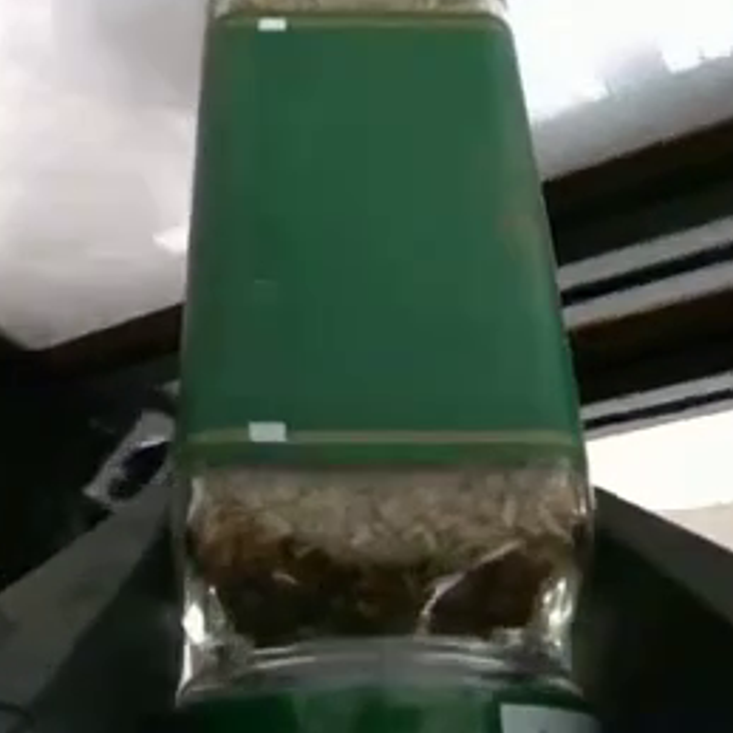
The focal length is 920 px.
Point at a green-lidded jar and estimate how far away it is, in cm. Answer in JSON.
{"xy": [380, 448], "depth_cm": 9.1}
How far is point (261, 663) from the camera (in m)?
0.081
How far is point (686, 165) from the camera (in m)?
0.154
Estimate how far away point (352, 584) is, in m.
0.086
